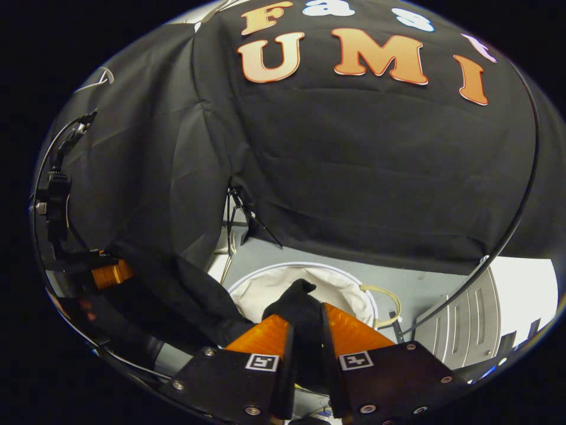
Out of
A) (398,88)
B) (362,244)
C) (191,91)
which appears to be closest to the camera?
(398,88)

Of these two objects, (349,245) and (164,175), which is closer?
(164,175)

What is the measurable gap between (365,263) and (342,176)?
618mm

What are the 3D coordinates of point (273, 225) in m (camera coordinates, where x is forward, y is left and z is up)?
(1.169, 0.061, -0.093)

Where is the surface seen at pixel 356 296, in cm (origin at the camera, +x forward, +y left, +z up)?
(43.2, -19.2, -25.8)

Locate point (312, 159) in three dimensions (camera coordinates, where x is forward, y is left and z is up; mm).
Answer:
(818, -128, 273)

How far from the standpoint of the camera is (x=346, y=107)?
608 mm

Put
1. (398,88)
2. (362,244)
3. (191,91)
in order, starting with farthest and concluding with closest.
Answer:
(362,244), (191,91), (398,88)

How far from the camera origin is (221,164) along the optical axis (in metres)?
0.980

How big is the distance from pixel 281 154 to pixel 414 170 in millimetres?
615

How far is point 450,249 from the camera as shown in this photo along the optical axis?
75.4cm

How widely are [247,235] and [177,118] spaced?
0.939 m

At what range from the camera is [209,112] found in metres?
0.796

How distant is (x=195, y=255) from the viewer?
1066mm

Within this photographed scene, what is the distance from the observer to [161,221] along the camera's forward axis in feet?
2.893

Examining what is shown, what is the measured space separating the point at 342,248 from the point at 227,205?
0.752 m

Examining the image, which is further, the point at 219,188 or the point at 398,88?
the point at 219,188

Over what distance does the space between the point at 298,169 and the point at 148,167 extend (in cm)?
76.0

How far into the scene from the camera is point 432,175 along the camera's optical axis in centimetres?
60.5

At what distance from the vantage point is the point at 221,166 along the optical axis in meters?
0.983

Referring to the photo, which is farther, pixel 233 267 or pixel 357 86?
pixel 233 267

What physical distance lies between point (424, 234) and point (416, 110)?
27.53 inches

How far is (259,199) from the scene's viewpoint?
1.096 meters
